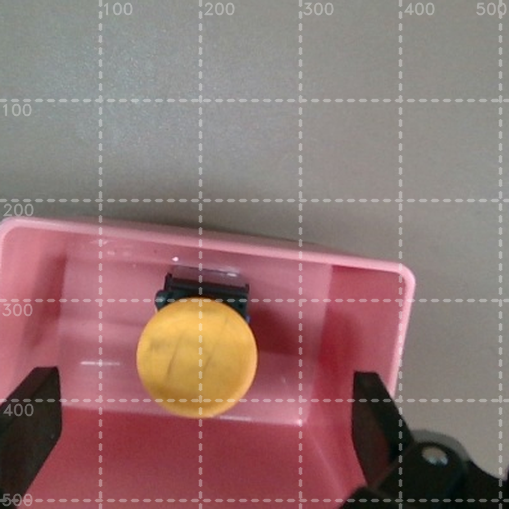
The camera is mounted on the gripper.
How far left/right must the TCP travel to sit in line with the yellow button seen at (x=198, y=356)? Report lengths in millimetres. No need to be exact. 4 mm left.
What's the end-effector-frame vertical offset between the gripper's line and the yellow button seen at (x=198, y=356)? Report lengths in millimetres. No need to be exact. 11 mm up.
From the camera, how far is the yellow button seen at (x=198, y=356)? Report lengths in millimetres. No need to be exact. 158 mm.
